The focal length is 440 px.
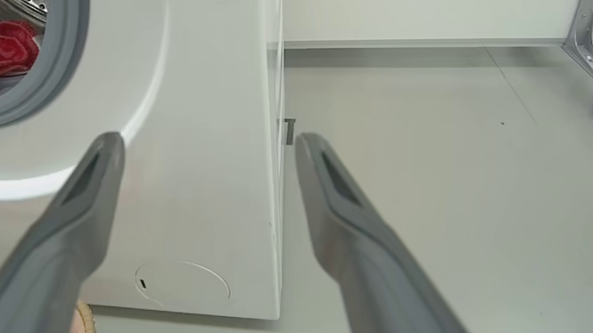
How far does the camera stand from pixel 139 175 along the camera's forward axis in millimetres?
364

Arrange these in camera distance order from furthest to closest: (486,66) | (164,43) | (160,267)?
(486,66)
(160,267)
(164,43)

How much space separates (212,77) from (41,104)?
0.16 m

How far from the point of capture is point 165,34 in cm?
28.2

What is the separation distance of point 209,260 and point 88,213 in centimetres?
38.7

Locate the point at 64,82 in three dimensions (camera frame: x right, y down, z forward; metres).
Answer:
(-0.182, -0.065, 0.317)

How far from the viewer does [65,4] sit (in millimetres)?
269

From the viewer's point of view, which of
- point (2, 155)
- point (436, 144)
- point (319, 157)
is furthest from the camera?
point (436, 144)

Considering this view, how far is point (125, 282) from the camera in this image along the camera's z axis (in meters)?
0.48

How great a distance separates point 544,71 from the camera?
97.8cm

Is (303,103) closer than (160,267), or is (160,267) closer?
(160,267)

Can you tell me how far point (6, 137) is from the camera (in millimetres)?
357

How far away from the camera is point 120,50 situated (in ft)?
0.98

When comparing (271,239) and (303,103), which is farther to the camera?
(303,103)

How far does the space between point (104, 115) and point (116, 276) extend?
209 mm

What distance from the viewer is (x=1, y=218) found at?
0.41 m

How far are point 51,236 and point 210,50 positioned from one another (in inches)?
9.27

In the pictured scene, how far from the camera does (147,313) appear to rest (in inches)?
21.25

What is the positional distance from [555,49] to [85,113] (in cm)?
101.6

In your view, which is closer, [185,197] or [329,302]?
[185,197]

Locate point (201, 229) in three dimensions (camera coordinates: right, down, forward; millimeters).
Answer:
(-87, 59, 413)

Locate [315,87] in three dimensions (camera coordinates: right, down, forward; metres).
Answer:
(0.038, -0.163, 0.930)

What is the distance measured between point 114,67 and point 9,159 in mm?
164
